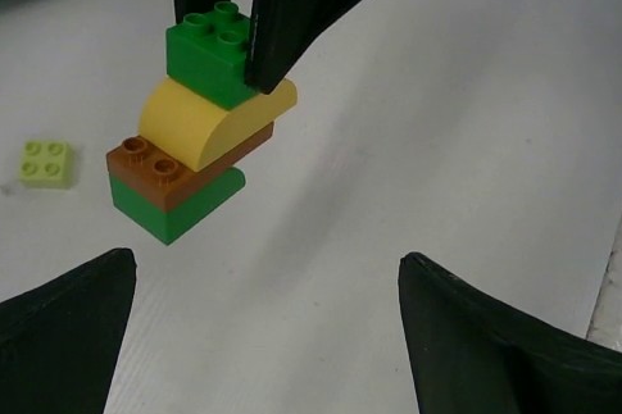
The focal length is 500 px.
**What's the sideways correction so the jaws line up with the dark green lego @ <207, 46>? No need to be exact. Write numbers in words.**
left: two centimetres

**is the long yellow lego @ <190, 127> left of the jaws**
yep

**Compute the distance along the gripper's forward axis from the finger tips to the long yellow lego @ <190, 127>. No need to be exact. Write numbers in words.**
five centimetres

